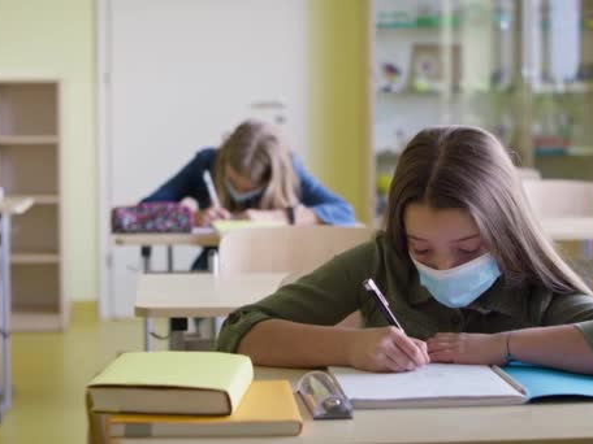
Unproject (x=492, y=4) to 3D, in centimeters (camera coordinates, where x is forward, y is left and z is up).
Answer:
(710, -111, 124)

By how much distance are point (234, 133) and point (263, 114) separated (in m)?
2.37

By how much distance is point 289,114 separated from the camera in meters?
6.93

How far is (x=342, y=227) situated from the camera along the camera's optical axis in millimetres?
3055

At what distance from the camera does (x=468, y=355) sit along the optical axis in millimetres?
1685

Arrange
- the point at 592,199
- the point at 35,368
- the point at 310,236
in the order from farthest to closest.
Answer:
the point at 35,368 > the point at 592,199 > the point at 310,236

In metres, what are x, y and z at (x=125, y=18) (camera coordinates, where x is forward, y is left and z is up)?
(6.77, 0.92, 1.10)

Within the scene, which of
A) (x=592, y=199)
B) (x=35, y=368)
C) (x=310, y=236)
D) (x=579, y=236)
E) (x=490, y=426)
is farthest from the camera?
(x=35, y=368)

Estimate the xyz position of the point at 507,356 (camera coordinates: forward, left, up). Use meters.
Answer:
(1.69, -0.29, -0.18)

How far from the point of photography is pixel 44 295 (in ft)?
22.7

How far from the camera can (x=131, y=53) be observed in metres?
6.80

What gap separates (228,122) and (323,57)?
0.64 metres

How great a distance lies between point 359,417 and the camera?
143 cm

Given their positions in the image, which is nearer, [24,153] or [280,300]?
[280,300]

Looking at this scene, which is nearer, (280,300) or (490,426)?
(490,426)

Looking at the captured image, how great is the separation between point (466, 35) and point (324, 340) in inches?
221

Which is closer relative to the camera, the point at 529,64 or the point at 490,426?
the point at 490,426

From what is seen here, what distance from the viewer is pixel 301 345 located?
175cm

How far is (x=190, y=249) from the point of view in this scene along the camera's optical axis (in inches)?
274

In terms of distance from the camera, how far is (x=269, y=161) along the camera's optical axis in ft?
14.8

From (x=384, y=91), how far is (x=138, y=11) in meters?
1.42

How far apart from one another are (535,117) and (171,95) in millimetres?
2063

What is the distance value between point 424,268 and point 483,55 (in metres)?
5.48
